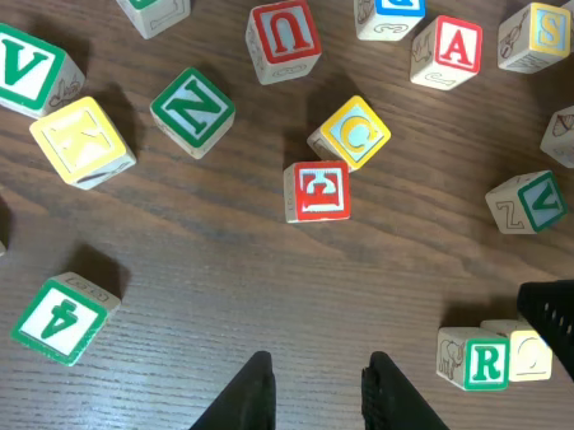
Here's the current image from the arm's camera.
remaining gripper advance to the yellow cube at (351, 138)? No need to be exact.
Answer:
Roughly 6in.
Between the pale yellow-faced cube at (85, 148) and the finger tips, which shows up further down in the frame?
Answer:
The finger tips are further down in the frame.
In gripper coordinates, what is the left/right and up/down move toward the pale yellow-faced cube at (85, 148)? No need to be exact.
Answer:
You'd move 4in left and 1in up.
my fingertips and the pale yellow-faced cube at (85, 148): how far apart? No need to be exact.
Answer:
It measures 6in.
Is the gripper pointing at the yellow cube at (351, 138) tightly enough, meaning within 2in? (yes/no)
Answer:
yes
